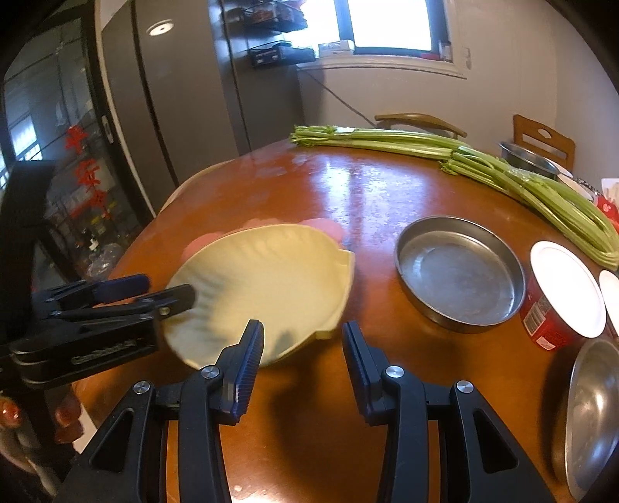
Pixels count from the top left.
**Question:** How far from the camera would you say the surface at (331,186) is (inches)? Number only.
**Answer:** 13.6

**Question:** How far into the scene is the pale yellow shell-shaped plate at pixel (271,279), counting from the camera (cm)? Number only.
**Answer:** 19.8

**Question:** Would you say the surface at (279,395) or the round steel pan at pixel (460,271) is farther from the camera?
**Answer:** round steel pan at pixel (460,271)

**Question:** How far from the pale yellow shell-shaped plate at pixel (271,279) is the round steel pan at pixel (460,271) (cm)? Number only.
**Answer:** 17.9

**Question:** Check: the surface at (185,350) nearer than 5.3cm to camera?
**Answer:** No

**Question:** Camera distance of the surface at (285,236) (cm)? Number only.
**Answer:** 21.0

